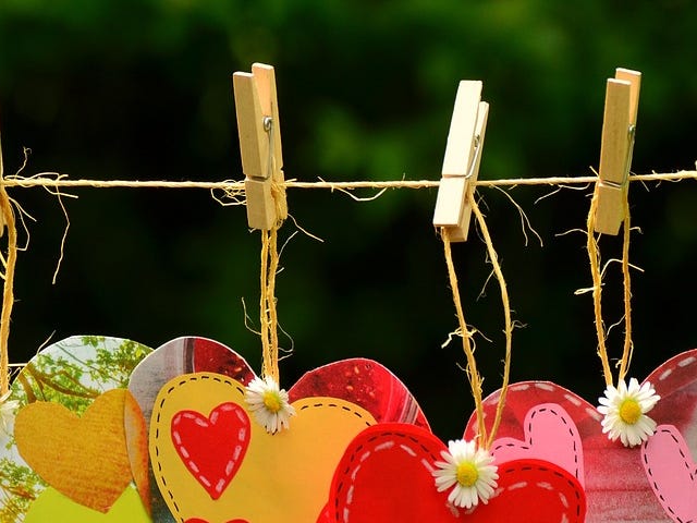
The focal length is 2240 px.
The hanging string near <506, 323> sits 94.4 centimeters from the camera.
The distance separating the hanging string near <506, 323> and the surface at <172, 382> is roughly 17.7 centimeters.
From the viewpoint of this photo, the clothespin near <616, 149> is 95.4 centimeters away.
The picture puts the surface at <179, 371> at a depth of 103.8 centimeters.
